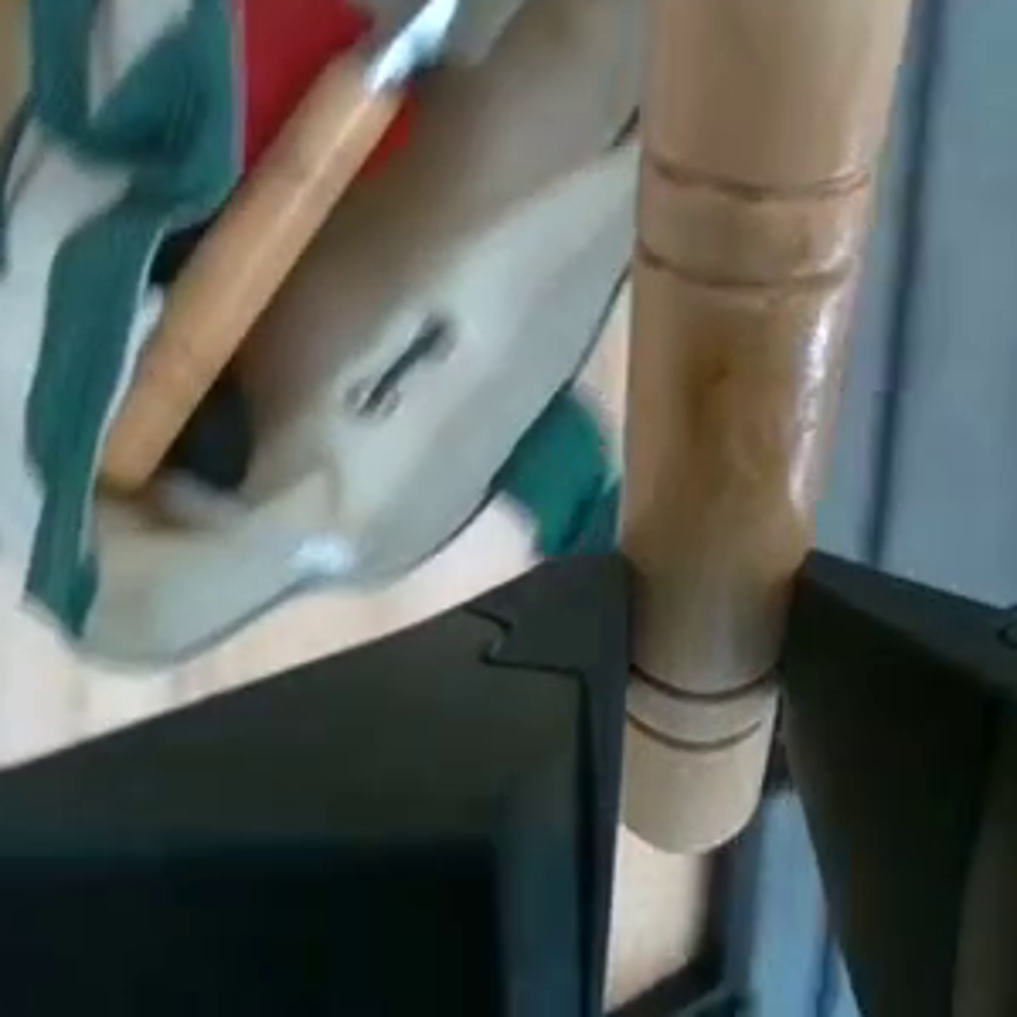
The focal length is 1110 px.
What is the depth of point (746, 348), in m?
0.082
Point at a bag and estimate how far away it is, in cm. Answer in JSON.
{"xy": [49, 66], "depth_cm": 16.2}
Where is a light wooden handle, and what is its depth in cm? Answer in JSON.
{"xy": [263, 232], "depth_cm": 21.3}
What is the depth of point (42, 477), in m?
0.161
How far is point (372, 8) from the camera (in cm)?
22.5
